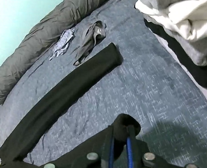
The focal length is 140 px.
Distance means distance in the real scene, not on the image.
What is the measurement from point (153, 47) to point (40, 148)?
1.682 ft

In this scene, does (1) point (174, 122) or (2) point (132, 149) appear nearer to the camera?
(2) point (132, 149)

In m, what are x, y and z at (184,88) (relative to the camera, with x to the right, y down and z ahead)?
(0.157, 0.007, 0.237)

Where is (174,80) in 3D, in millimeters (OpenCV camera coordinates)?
(148, -10, 264)

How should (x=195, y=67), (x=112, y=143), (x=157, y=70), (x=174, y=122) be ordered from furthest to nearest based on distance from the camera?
(x=157, y=70) → (x=174, y=122) → (x=195, y=67) → (x=112, y=143)

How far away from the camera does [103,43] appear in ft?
1.784

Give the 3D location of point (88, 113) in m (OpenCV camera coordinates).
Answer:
(-0.044, 0.083, 0.388)

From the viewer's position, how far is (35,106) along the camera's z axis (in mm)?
575

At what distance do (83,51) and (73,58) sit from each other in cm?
10.5

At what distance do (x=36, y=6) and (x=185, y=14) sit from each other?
4.157 ft

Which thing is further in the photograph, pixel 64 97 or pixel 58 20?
pixel 58 20

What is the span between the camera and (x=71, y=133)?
39.2 cm

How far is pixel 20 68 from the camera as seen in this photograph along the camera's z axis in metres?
1.002

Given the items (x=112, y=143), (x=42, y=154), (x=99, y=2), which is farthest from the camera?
(x=99, y=2)

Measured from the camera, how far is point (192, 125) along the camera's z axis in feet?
0.628

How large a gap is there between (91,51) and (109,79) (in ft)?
0.709

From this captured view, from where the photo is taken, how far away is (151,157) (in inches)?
2.82

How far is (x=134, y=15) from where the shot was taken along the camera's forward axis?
1.686ft

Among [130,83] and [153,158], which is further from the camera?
[130,83]

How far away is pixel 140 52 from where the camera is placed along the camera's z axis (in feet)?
1.238

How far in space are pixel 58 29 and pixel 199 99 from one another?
94.5 cm

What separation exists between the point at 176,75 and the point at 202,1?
7.30 inches

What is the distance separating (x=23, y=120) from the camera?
1.941ft
